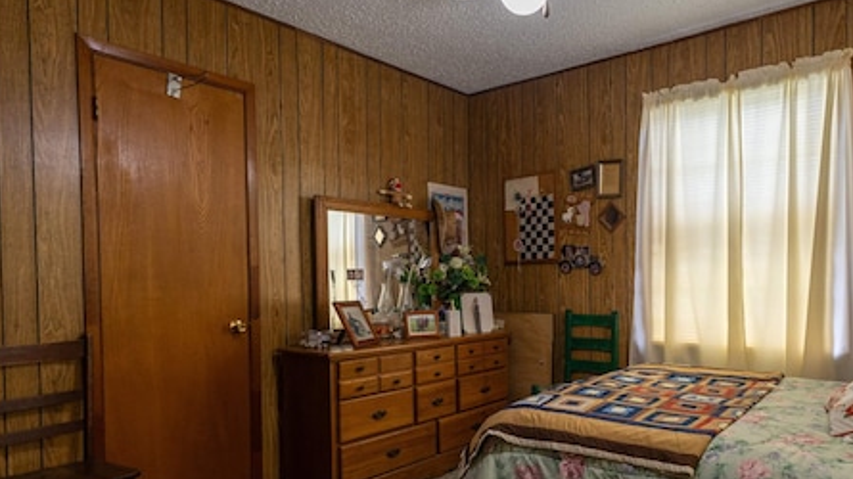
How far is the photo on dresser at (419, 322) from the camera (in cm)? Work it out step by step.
Endpoints: (403, 323), (439, 323)
True size: about 22.2 cm
Size in pixels = 439 - 403 = 36 px
Focal length: about 570 px
Depth = focal length * true size / size in pixels = 570 * 22.2 / 36 = 351.5 cm
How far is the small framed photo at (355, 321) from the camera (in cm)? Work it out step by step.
Endpoints: (346, 301), (366, 346)
True size: about 28.1 cm
Size in pixels = sqrt((366 - 346)^2 + (346 - 301)^2) = 49 px
Depth = focal length * true size / size in pixels = 570 * 28.1 / 49 = 326.9 cm
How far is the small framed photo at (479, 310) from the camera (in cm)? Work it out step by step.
Endpoints: (475, 292), (475, 334)
True size: about 28.1 cm
Size in pixels = 334 - 292 = 42 px
Depth = focal length * true size / size in pixels = 570 * 28.1 / 42 = 381.4 cm
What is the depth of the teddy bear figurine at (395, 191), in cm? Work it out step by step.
Endpoints: (387, 180), (410, 208)
True size: about 24.5 cm
Size in pixels = sqrt((410 - 387)^2 + (208 - 180)^2) = 36 px
Depth = focal length * true size / size in pixels = 570 * 24.5 / 36 = 387.9 cm
